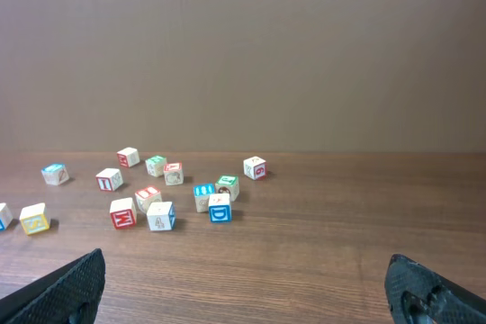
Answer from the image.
### Left of the end effector or right of it, where's the red-faced cube seen at (123, 211)?
left

### Along the approach direction, how far must the gripper still advance to reach the red-faced cube seen at (123, 211)?
approximately 27.0cm

### Find the left/right offset of the yellow cube seen at (35, 221) relative to the tips of the gripper.
left by 30.4cm

### How far does the TCP still need to travel forward to reach the level of the yellow cube seen at (35, 221)?
approximately 26.8cm

